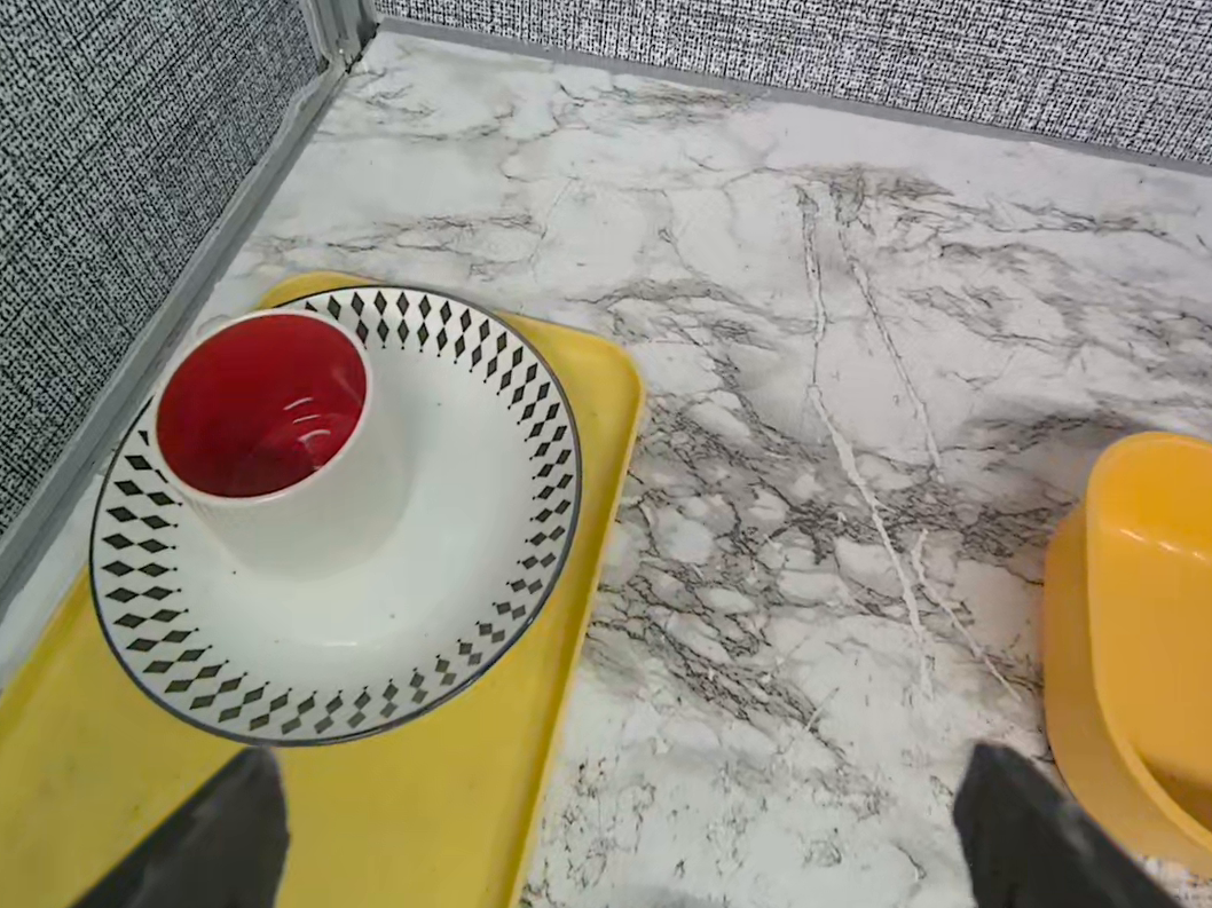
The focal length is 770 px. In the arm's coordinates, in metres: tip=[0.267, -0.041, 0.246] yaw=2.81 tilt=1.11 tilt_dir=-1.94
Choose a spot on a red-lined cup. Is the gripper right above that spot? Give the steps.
Red-lined cup: at (278, 432)
Where the gripper would land: (563, 901)
Offset right in the image ≈ -0.132 m
Offset up in the image ≈ 0.158 m
Image right, in the arm's axes = (cos(yaw), sin(yaw)) = (cos(2.81), sin(2.81)) = (-0.946, 0.326)
Image up, in the arm's axes = (-sin(yaw), cos(yaw)) = (-0.326, -0.946)
Move = offset right * image right + offset up * image up = -0.132 * (-0.946, 0.326) + 0.158 * (-0.326, -0.946) = (0.073, -0.193) m
Target = tip + move = (0.267, -0.041) + (0.073, -0.193) = (0.340, -0.234) m
Length of the move = sqrt(0.073^2 + (-0.193)^2) = 0.206 m
Lined up (within 0.02 m)? 0.206 >= 0.02, so no
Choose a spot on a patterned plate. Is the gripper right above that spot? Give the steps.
Patterned plate: at (270, 656)
Where the gripper would land: (563, 901)
Offset right in the image ≈ -0.121 m
Offset up in the image ≈ 0.076 m
Image right, in the arm's axes = (cos(yaw), sin(yaw)) = (cos(2.81), sin(2.81)) = (-0.946, 0.326)
Image up, in the arm's axes = (-sin(yaw), cos(yaw)) = (-0.326, -0.946)
Move = offset right * image right + offset up * image up = -0.121 * (-0.946, 0.326) + 0.076 * (-0.326, -0.946) = (0.090, -0.111) m
Target = tip + move = (0.267, -0.041) + (0.090, -0.111) = (0.357, -0.152) m
Length of the move = sqrt(0.090^2 + (-0.111)^2) = 0.143 m
Lined up (within 0.02 m)? 0.143 >= 0.02, so no
